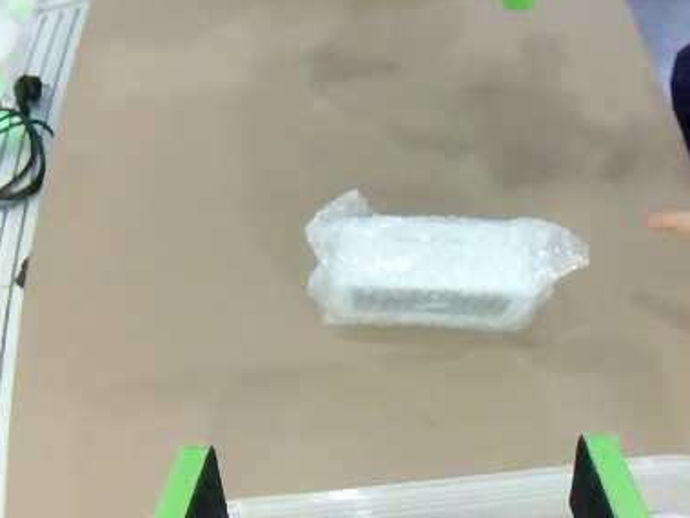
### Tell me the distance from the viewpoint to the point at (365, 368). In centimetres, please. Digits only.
47.8

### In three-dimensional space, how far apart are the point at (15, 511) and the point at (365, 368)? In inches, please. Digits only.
11.8

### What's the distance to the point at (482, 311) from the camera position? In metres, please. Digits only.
0.453

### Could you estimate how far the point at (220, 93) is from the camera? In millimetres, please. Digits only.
616

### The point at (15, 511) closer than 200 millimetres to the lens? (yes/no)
No.

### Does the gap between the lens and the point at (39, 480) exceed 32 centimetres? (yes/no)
Yes.

